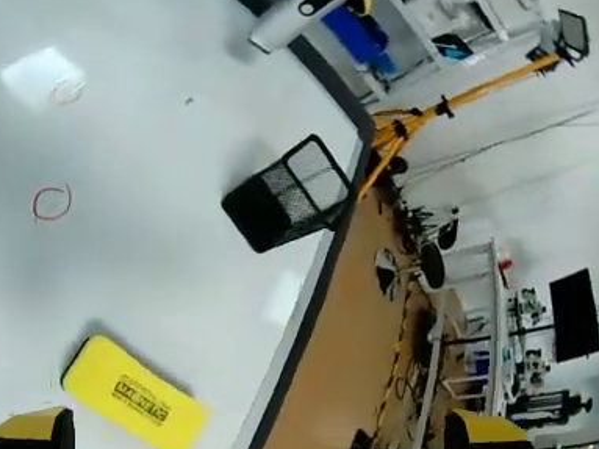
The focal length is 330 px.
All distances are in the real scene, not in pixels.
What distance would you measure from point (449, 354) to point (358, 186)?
2848mm

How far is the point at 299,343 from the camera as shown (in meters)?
0.358

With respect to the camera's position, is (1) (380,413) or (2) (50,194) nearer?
(2) (50,194)

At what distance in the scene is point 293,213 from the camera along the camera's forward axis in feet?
0.981

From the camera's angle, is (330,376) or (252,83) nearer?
(252,83)

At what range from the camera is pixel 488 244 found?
216.6 cm

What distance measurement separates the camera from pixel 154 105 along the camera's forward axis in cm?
31.0

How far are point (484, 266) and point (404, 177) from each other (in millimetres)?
1245

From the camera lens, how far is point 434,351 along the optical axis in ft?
7.285

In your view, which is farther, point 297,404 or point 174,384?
point 297,404

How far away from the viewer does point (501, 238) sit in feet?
8.809

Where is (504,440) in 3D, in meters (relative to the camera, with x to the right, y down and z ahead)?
(0.067, 0.062, 0.071)

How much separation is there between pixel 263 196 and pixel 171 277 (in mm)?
112

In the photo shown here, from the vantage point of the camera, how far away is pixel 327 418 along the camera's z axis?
4.597ft

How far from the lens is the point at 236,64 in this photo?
0.440 meters

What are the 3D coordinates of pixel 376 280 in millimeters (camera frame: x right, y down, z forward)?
(508, 357, 2105)

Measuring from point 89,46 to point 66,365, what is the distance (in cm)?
32.2

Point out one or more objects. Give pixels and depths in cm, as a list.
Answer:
- eraser (136, 396): 18.2 cm
